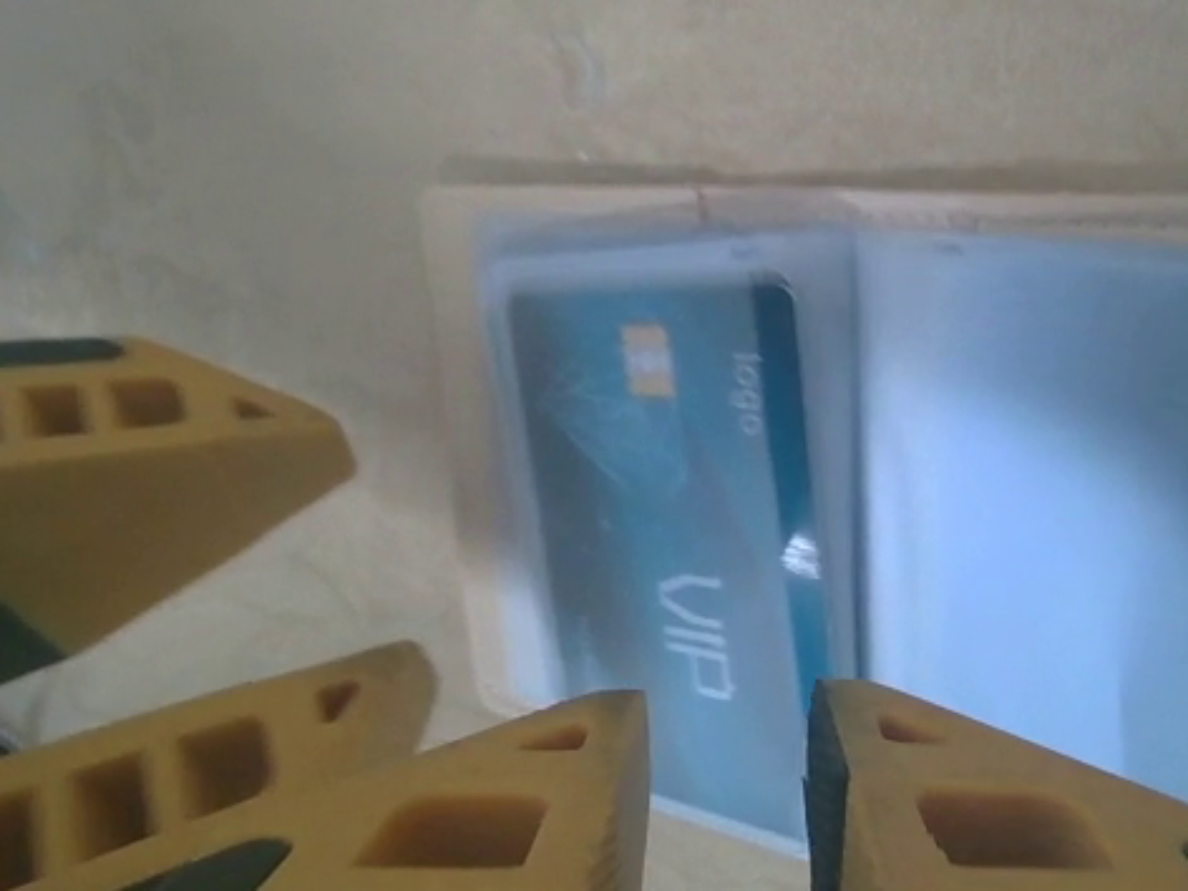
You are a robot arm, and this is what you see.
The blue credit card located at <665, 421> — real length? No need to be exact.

Approximately 9 cm.

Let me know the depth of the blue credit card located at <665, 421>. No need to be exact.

15 cm.

